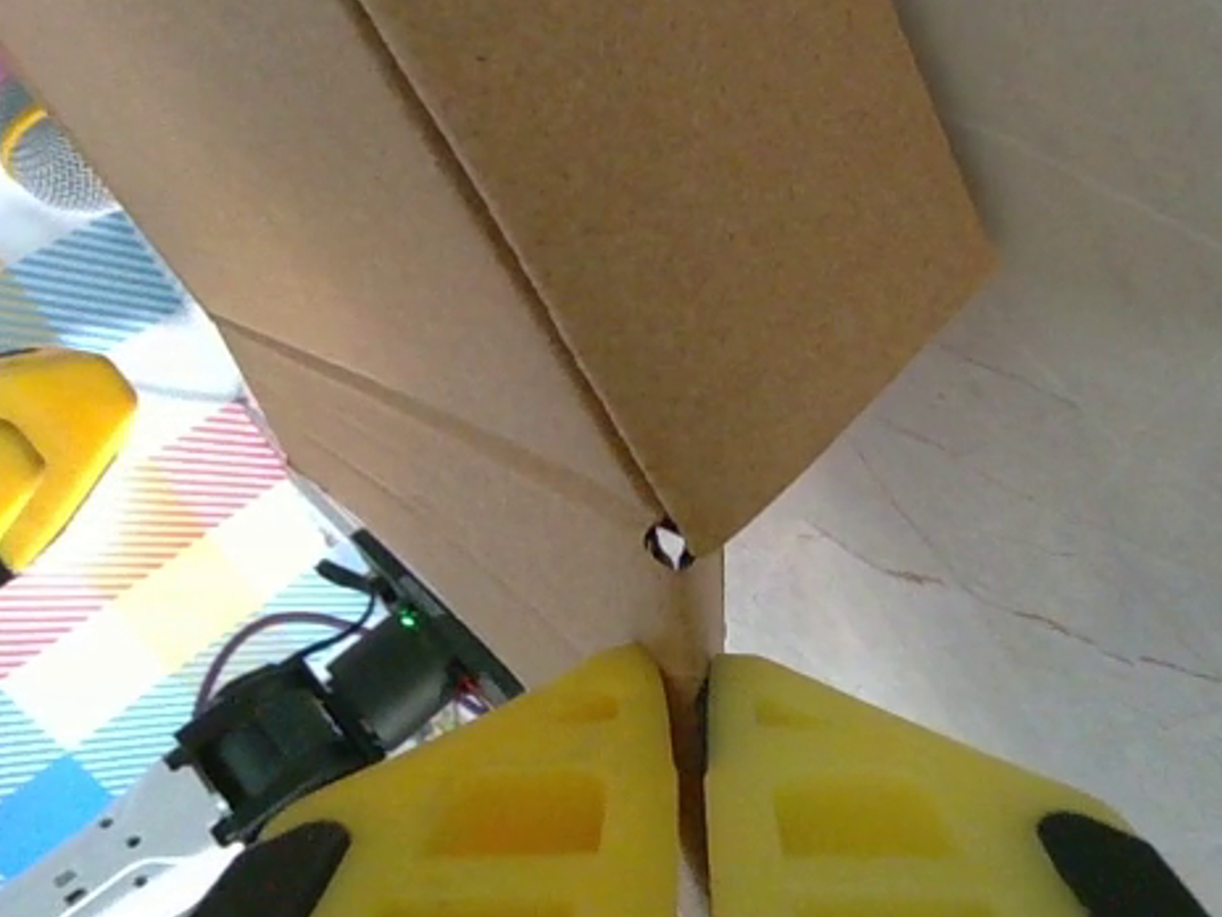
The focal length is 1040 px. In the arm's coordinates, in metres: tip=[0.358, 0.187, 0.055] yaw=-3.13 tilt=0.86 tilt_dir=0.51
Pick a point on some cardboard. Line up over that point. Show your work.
Cardboard: at (456, 14)
Where the gripper would land: (988, 418)
Error right in the picture ≈ -0.025 m
Error up in the picture ≈ 0.057 m
Picture right, in the arm's axes = (cos(yaw), sin(yaw)) = (cos(-3.13), sin(-3.13)) = (-1.000, -0.012)
Picture up, in the arm's axes = (-sin(yaw), cos(yaw)) = (0.012, -1.000)
Move = error right · picture right + error up · picture up = -0.025 · (-1.000, -0.012) + 0.057 · (0.012, -1.000) = (0.026, -0.057) m
New position = tip + move = (0.358, 0.187) + (0.026, -0.057) = (0.384, 0.130) m
Length of the move = √(0.026² + (-0.057)²) = 0.063 m
Lined up before the move (within 0.02 m)? 0.063 ≥ 0.02, so no
